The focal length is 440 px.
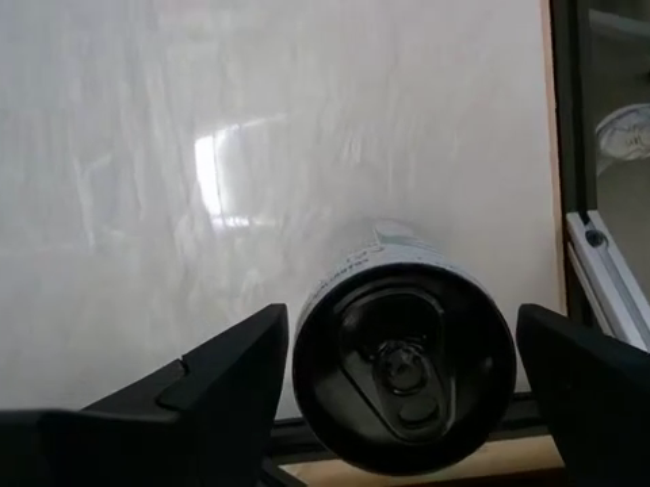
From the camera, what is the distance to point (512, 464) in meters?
0.245

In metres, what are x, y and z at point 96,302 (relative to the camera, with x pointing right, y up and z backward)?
(-0.122, -0.032, -0.246)

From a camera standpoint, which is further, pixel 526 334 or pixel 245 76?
pixel 245 76

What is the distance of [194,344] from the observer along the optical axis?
246mm

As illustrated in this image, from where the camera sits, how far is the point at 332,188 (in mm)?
237

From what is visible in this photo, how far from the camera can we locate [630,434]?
6.3cm

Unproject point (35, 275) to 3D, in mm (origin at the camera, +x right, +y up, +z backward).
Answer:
(-153, -17, -246)

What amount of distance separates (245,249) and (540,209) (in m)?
0.163

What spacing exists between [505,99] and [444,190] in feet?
0.195

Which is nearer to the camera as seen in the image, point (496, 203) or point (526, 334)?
point (526, 334)

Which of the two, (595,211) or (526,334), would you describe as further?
(595,211)

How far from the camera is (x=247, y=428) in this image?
0.080 meters

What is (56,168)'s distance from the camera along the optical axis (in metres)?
0.242

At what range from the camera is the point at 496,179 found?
23.3 centimetres

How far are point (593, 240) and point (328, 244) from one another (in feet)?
0.473

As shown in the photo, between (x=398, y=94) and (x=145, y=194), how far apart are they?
0.145 m

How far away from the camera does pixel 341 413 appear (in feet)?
0.337

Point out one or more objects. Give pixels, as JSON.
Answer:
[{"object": "upright can", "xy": [402, 364]}]
